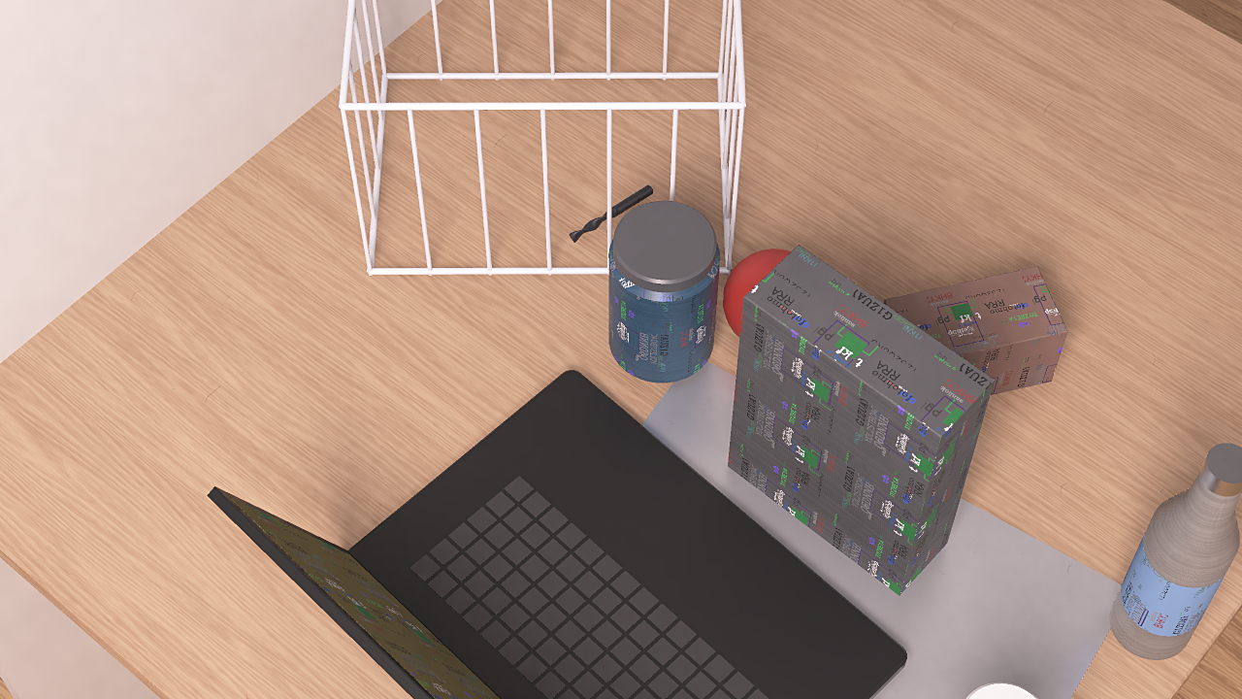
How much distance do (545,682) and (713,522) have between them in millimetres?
180

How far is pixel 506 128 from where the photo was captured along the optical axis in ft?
5.76

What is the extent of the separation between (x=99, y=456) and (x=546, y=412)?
13.67 inches

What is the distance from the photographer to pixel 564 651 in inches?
57.68

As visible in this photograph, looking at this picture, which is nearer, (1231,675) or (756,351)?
(756,351)

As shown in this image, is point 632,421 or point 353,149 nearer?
point 632,421

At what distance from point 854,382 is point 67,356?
657 millimetres

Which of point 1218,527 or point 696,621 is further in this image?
point 696,621

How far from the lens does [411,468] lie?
1.57 meters

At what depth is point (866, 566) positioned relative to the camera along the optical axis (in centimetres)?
151.1

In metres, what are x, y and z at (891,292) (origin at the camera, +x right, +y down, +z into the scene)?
(0.221, -0.046, 1.661)

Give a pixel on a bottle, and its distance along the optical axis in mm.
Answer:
(1181, 560), 1361 mm

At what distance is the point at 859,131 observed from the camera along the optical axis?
1.75 meters

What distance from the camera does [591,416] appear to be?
157.6 cm

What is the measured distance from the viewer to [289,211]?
170.5 centimetres

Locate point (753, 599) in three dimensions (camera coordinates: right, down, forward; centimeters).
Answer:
(9.7, 18.3, 149.0)

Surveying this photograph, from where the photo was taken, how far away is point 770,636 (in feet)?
4.83

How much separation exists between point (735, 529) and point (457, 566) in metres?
0.21
